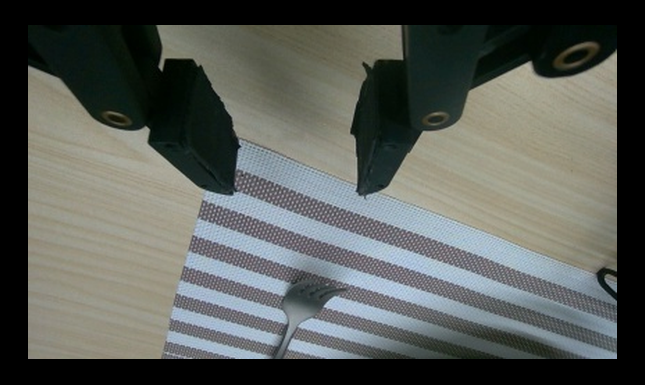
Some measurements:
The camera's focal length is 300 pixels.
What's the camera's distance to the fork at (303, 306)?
17.9 cm
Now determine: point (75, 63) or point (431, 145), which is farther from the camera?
point (431, 145)
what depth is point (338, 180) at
14.6 cm
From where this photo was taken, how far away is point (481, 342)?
20.1 cm
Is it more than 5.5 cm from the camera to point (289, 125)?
yes
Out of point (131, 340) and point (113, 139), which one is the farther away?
point (131, 340)
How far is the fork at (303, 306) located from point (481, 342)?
12.5 cm
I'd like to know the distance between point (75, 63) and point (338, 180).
10.8 cm
